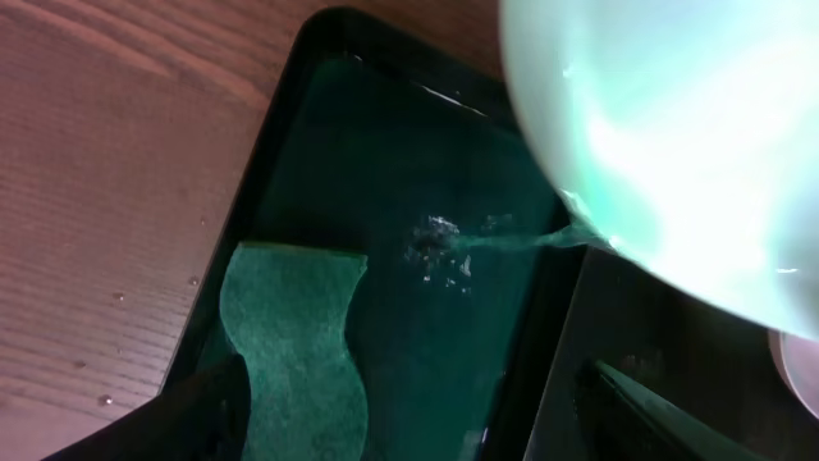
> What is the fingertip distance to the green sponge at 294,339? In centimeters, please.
13.3 centimeters.
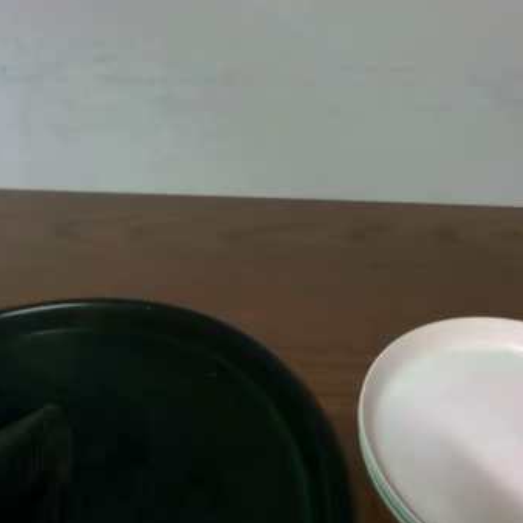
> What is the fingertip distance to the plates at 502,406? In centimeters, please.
26.2 centimeters.
